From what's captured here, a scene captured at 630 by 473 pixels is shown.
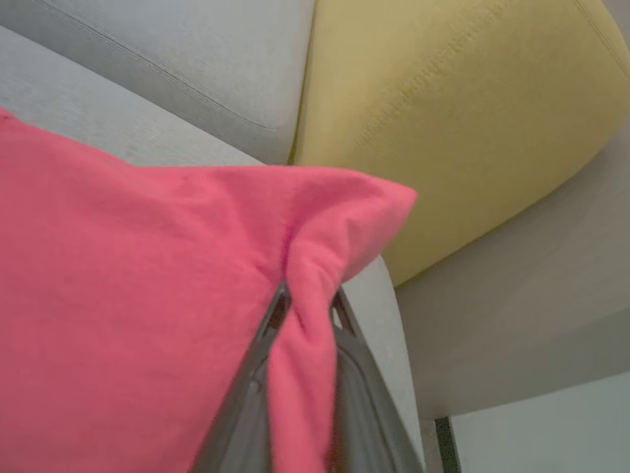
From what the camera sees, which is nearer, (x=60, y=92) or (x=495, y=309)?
(x=60, y=92)

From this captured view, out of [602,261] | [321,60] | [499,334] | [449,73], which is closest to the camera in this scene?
[449,73]

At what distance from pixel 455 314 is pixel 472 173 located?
0.245 metres

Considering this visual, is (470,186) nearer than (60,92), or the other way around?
(60,92)

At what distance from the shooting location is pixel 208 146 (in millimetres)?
347

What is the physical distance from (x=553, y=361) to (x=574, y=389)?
0.118 meters

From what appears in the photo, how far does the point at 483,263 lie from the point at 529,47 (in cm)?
31.1

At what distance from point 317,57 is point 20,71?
59.0cm

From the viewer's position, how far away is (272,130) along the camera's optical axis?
498mm

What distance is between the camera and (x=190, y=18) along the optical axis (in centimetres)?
48.5

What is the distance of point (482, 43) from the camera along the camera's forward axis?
363 mm

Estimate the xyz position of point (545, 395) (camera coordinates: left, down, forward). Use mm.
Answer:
(-414, 284, 559)

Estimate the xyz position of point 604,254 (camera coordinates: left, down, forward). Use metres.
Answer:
(-0.380, 0.024, 0.424)

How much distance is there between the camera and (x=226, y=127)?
0.444 meters

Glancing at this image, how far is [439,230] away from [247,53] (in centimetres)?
42.7

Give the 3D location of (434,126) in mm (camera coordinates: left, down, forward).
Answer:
(-146, -134, 411)

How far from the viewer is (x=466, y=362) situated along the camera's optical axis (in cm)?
52.5

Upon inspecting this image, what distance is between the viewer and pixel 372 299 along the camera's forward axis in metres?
0.365

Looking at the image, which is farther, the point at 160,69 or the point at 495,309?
the point at 495,309

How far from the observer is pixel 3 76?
23.2cm

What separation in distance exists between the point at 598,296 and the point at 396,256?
27.8 cm

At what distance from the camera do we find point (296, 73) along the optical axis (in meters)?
0.682

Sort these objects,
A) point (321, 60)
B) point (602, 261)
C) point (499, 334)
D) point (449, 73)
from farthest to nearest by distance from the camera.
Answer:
point (321, 60) > point (499, 334) > point (602, 261) > point (449, 73)
